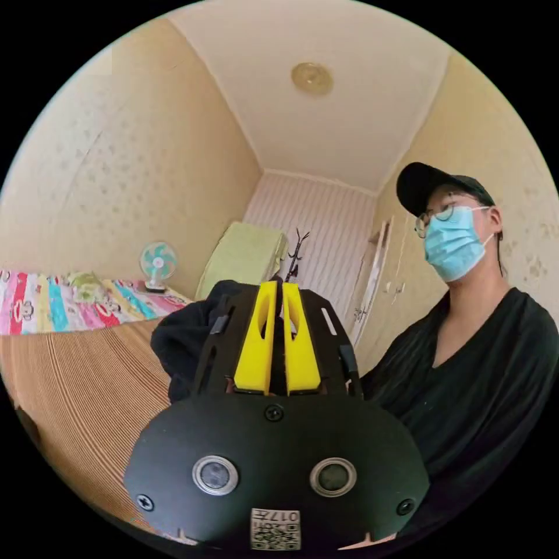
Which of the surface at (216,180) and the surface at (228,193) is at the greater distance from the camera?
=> surface at (228,193)
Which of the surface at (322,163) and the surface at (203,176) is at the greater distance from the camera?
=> surface at (322,163)
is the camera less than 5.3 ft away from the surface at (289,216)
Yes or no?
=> no
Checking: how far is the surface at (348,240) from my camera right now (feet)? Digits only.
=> 9.8
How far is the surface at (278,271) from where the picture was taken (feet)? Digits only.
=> 9.9
